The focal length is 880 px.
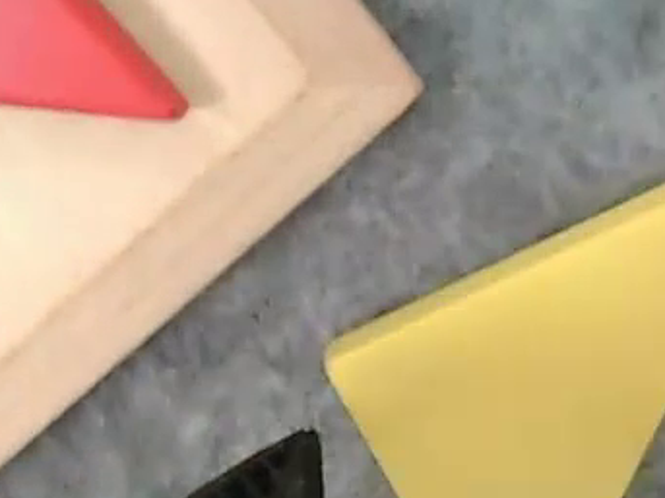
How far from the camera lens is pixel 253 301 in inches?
5.17

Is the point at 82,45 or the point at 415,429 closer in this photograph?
the point at 82,45

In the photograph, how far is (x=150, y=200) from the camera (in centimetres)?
12.4

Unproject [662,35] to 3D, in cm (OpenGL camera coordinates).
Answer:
(4.5, 2.9, -12.2)

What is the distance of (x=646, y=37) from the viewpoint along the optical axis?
0.400 ft

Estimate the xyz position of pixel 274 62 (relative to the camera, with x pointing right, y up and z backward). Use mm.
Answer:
(-8, 25, -119)

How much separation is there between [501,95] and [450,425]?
0.05 m

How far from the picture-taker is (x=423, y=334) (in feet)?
0.41

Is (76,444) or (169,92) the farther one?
(76,444)

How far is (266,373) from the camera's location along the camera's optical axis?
135 mm

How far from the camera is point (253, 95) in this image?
12.0 cm

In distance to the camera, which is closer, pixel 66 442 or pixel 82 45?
pixel 82 45

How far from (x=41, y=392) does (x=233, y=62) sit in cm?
5.2

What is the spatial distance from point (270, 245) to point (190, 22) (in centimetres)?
3.2

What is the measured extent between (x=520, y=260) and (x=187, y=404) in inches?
2.17

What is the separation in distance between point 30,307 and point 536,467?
78 mm

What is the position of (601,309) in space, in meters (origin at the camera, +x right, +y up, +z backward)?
(0.038, -0.009, -0.124)

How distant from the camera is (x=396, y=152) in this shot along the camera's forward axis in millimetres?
126

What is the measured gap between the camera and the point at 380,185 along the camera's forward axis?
0.13 meters

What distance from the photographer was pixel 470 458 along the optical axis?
13.1 centimetres

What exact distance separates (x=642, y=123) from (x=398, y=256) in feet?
0.13
